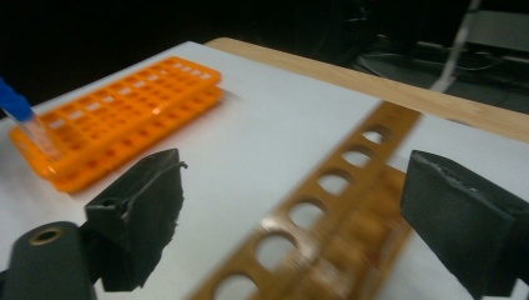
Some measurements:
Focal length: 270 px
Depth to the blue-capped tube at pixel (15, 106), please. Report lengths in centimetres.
22.6 centimetres
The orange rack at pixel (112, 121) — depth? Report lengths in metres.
0.316 metres
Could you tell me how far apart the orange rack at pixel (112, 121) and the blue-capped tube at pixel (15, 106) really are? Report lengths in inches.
3.8 inches
